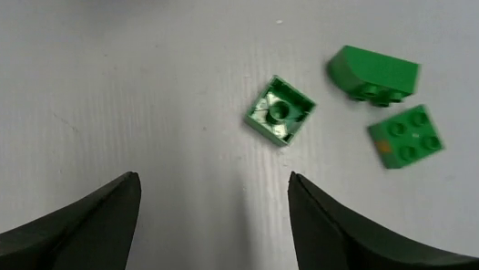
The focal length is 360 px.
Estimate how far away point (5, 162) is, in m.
0.230
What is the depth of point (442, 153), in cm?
24.1
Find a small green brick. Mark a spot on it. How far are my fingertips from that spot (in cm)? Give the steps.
Where the fingertips would meet: at (213, 182), depth ≈ 14.9 cm
Small green brick: at (280, 109), depth ≈ 22.2 cm
Ahead = object depth - fingertip depth = 22.2 - 14.9 = 7.3 cm
Right of the fingertips ≈ 3.8 cm
Down from the fingertips ≈ -3.7 cm
Total distance = √(ahead² + right² + down²) = √(7.3² + 3.8² + (-3.7)²) = 9.0 cm
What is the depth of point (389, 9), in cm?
24.9
